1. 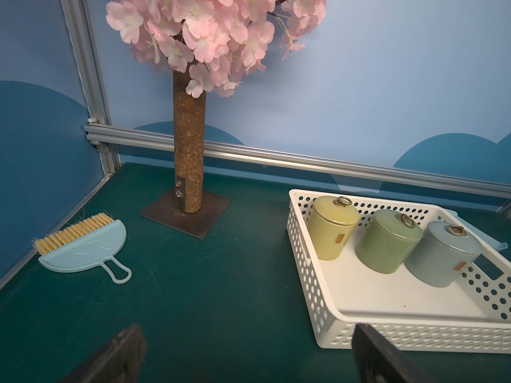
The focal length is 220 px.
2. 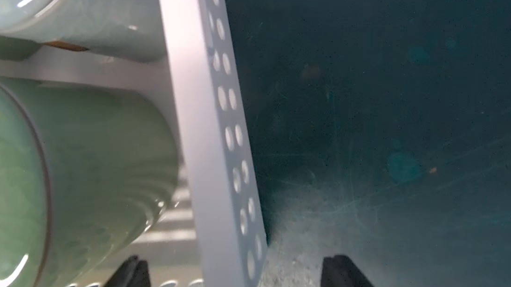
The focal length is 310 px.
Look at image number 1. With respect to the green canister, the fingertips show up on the left side of the frame.
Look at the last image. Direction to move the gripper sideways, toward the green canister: left.
